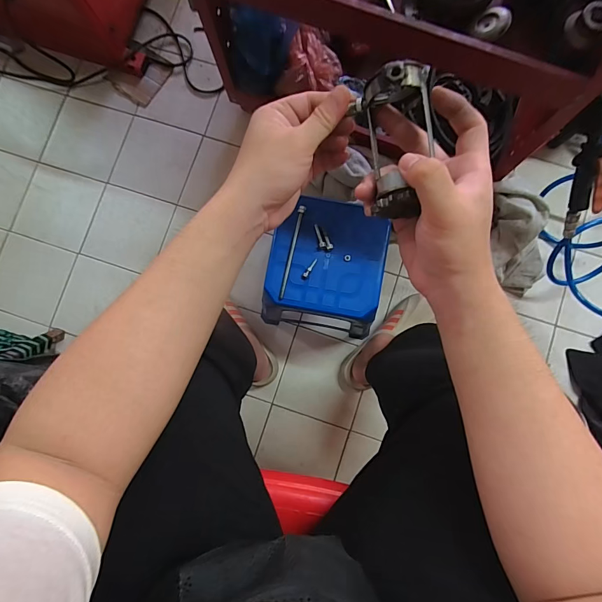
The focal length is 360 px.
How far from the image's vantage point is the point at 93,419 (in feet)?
0.833

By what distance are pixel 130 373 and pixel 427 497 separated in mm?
296

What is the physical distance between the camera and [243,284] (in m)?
0.906

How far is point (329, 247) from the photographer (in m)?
0.668

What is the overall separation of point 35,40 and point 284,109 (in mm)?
1068

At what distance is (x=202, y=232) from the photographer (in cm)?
29.6

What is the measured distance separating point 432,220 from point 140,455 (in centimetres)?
28.8

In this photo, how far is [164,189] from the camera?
100.6 centimetres

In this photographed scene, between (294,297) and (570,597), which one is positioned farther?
(294,297)

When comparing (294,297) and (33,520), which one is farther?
(294,297)

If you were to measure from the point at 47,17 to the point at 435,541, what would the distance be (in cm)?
134.6

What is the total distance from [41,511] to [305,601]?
188mm

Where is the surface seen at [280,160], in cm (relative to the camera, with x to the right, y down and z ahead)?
(-1.6, -11.4, 29.3)

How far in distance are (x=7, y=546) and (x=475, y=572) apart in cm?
34.0

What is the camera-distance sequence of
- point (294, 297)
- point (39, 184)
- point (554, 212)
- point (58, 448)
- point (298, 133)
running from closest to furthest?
1. point (58, 448)
2. point (298, 133)
3. point (294, 297)
4. point (554, 212)
5. point (39, 184)

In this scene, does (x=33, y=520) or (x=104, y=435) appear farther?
(x=104, y=435)

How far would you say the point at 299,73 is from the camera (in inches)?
32.50

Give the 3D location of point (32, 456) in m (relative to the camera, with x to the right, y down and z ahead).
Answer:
(-0.181, 0.105, 0.243)

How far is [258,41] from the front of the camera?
29.85 inches

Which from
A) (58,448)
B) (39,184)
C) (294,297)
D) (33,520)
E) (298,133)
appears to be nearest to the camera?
(33,520)

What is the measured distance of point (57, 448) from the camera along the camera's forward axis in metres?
0.245

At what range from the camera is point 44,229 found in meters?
0.967

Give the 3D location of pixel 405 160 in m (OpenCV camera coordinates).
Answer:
(0.077, -0.104, 0.266)
